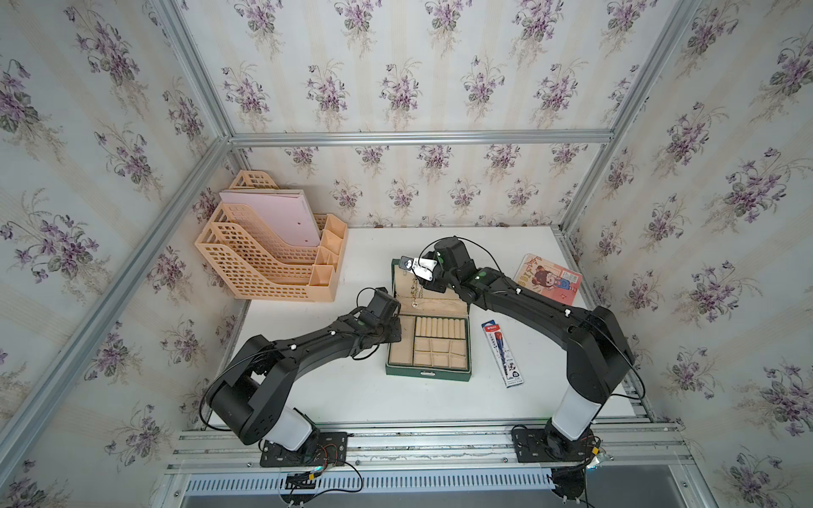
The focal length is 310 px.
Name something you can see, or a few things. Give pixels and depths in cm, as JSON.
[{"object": "pink folder in organizer", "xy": [291, 222], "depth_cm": 97.0}, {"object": "peach plastic file organizer", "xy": [239, 248], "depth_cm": 95.3}, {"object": "boxed pen pack", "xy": [511, 376], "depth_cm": 85.0}]
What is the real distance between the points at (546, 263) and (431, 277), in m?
0.562
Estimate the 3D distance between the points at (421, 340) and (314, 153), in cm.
69.9
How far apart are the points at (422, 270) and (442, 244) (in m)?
0.098
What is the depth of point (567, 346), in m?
0.472
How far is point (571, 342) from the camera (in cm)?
46.1
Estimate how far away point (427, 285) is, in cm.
78.1
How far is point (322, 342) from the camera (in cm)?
54.1
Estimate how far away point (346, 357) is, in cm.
61.7
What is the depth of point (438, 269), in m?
0.757
